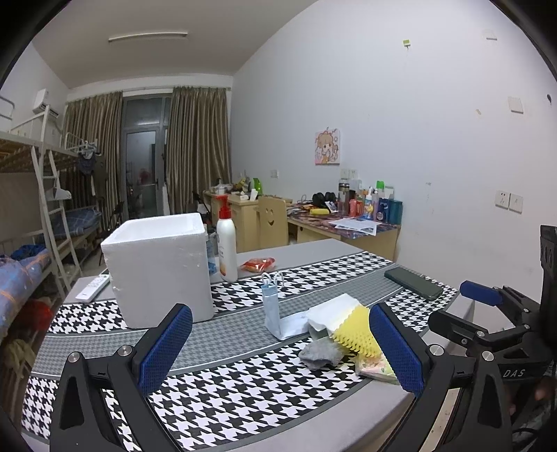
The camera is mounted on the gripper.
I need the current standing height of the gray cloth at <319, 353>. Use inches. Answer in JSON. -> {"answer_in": 1.3}
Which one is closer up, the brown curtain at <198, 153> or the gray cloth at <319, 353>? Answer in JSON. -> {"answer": "gray cloth"}
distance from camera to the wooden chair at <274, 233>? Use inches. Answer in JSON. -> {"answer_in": 55.3}
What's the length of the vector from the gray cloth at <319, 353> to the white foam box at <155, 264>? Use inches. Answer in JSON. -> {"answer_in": 10.3}
